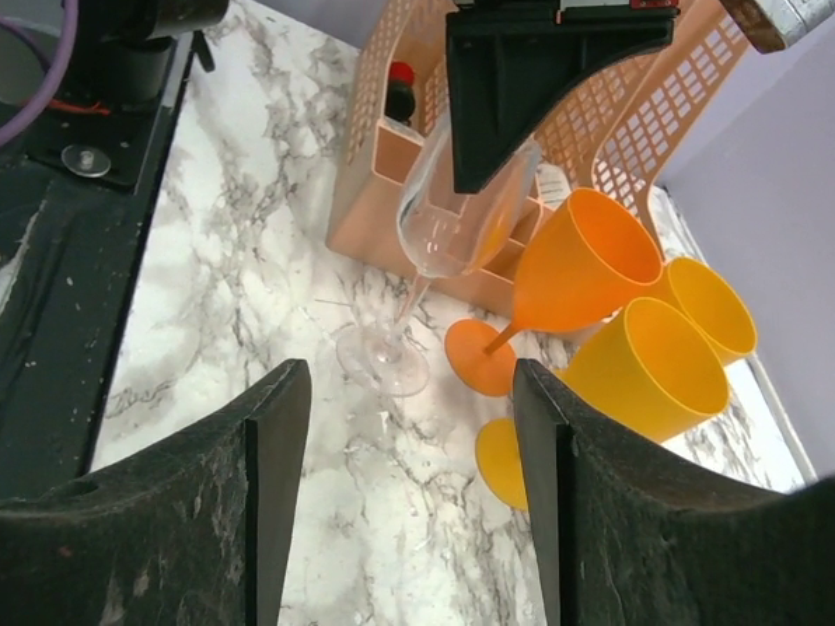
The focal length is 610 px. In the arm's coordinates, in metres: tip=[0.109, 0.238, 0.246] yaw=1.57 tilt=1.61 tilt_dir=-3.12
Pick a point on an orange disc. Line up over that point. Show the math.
Orange disc: at (496, 450)
Going straight down, the gripper lands at: (185, 609)
Error right in the image ≈ 0.196 m
Error up in the image ≈ 0.137 m
Image right, in the arm's axes = (cos(yaw), sin(yaw)) = (cos(1.57), sin(1.57)) = (0.001, 1.000)
Image up, in the arm's axes = (-sin(yaw), cos(yaw)) = (-1.000, 0.001)
Move = error right × image right + error up × image up = 0.196 × (0.001, 1.000) + 0.137 × (-1.000, 0.001) = (-0.137, 0.196) m
Goal = tip + move = (0.109, 0.238) + (-0.137, 0.196) = (-0.028, 0.434) m
Distance to move = √((-0.137)² + 0.196²) = 0.239 m
Lined up before the move (within 0.02 m)? 0.239 ≥ 0.02, so no
